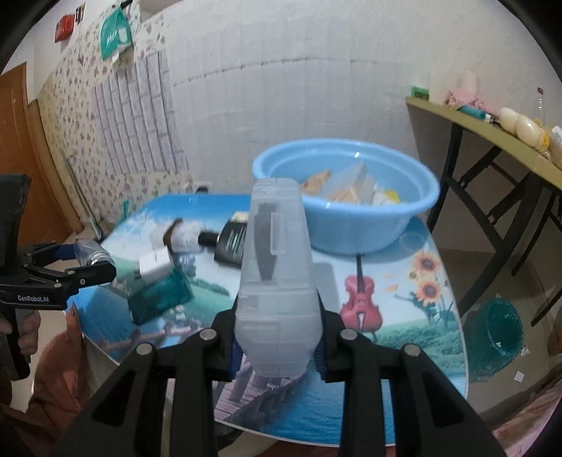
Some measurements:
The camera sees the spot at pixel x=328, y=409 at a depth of 12.7 cm.
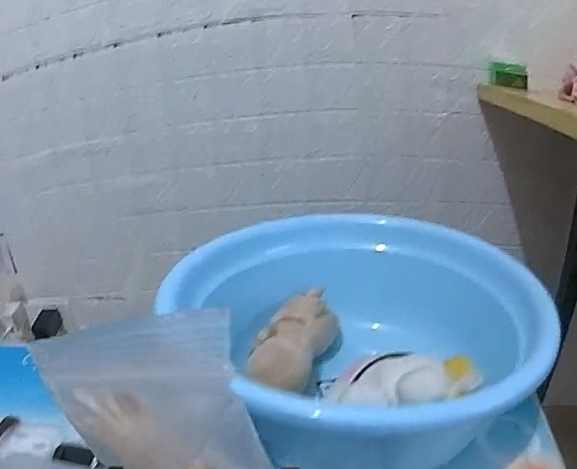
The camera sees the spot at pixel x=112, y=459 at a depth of 10.8 cm.
